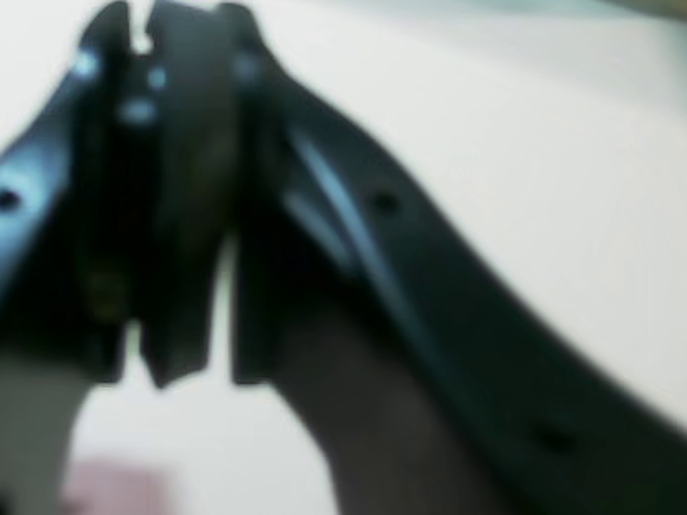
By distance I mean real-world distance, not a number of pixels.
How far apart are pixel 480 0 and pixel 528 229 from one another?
0.20m

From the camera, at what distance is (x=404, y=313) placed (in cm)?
7.2

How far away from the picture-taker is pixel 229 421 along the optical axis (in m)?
0.37

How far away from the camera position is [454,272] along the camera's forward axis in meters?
0.08

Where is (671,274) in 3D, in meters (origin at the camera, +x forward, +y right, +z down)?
(0.501, 0.164, 0.005)

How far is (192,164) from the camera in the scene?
91 mm

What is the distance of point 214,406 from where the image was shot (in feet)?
1.20

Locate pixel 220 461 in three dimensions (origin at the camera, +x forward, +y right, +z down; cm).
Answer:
(35.5, -4.8, 7.6)

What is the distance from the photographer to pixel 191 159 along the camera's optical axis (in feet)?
0.30

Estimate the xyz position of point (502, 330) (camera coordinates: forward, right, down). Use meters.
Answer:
(0.072, 0.011, 0.005)

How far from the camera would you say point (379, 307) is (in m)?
0.07

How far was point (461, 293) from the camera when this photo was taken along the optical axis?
0.07 m

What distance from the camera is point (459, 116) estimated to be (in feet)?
1.72
